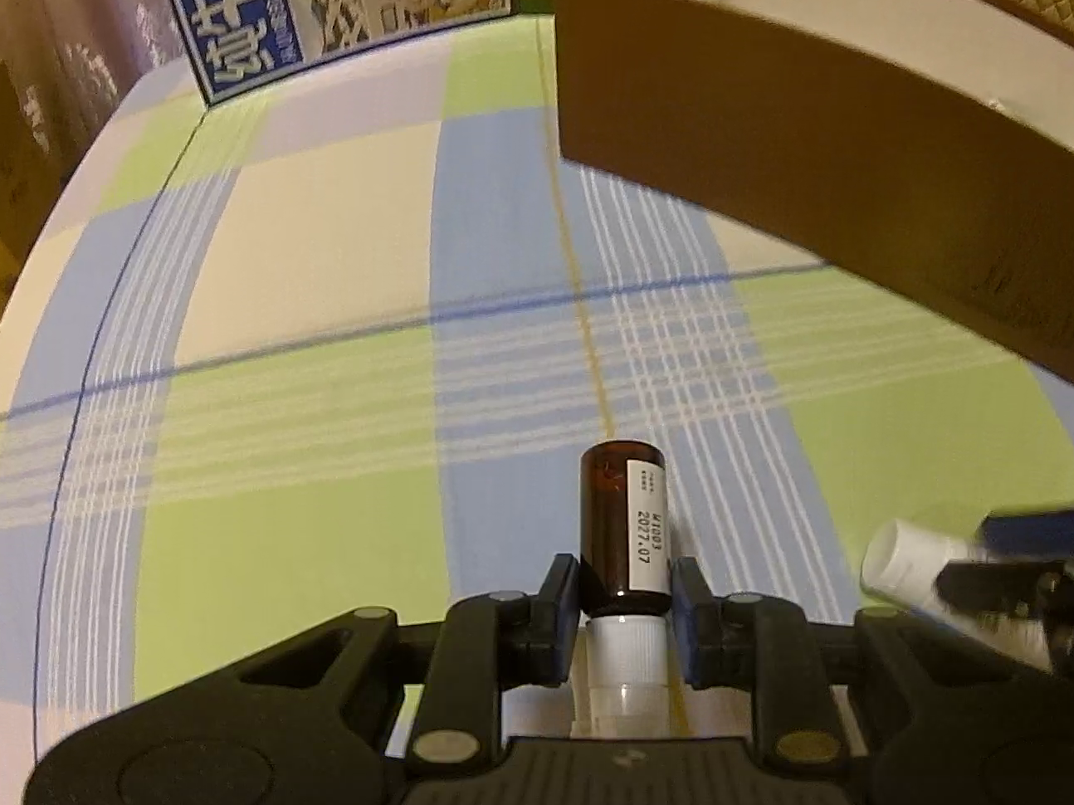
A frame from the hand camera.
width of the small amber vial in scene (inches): 0.8
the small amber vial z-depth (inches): 6.0
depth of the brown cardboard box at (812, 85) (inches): 9.0
